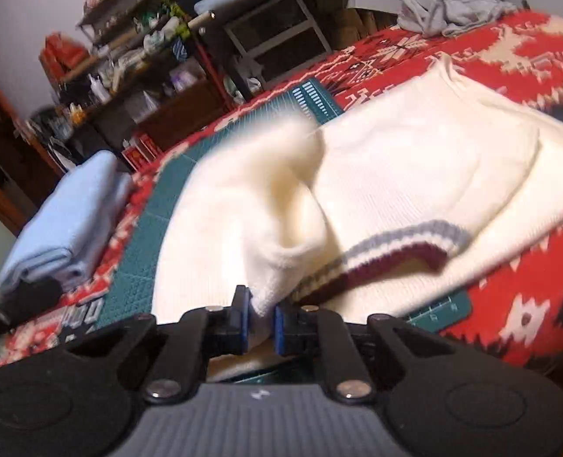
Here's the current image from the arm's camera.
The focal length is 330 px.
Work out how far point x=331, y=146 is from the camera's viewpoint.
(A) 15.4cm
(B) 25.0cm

(B)

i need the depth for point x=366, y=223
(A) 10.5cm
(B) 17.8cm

(B)

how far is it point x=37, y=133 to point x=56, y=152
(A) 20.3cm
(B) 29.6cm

(A)

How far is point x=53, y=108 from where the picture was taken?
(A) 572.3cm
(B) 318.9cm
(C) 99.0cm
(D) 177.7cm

(D)

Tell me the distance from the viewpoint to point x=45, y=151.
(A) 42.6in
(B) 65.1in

(B)

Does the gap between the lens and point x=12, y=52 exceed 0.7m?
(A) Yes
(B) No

(A)

